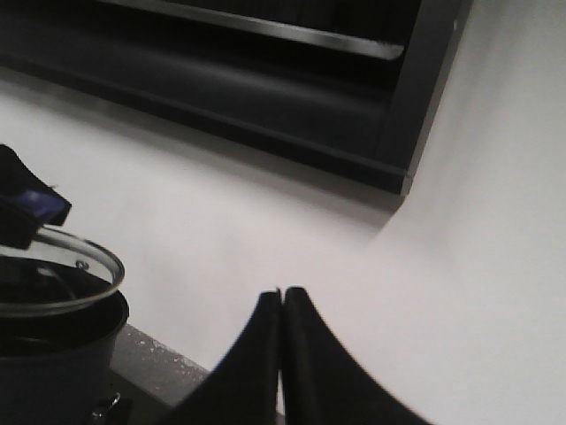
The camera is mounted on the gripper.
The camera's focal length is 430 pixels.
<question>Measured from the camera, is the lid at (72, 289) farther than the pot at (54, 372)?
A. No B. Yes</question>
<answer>B</answer>
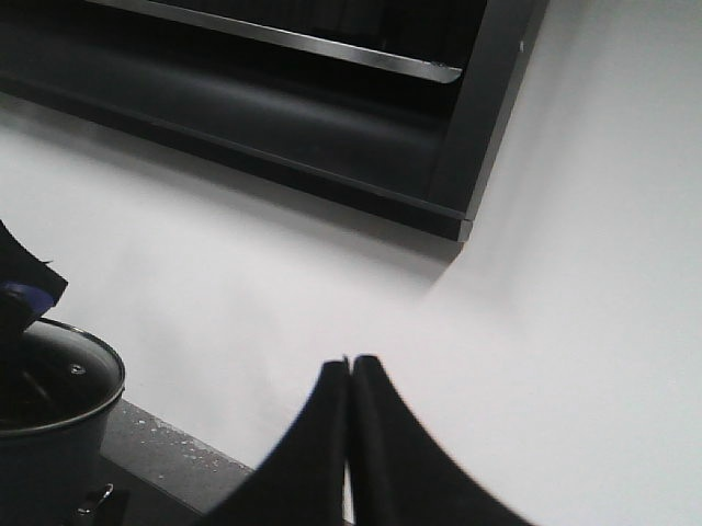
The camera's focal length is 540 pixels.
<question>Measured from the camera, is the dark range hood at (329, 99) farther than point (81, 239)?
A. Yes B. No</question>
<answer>B</answer>
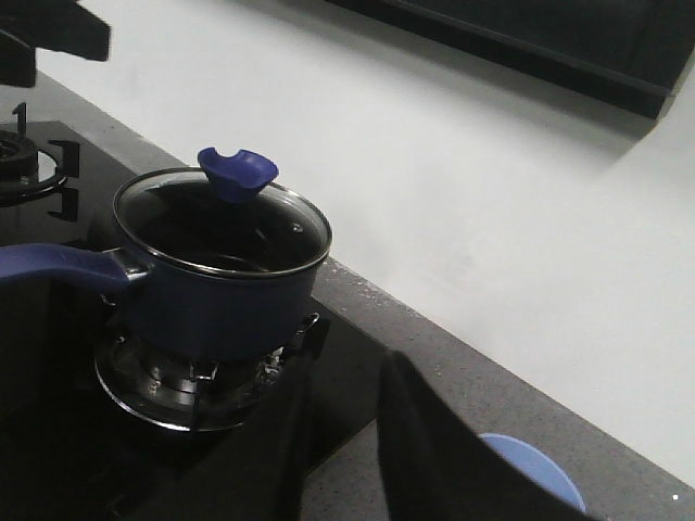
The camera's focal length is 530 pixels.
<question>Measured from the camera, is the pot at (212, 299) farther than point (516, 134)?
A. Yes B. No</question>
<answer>B</answer>
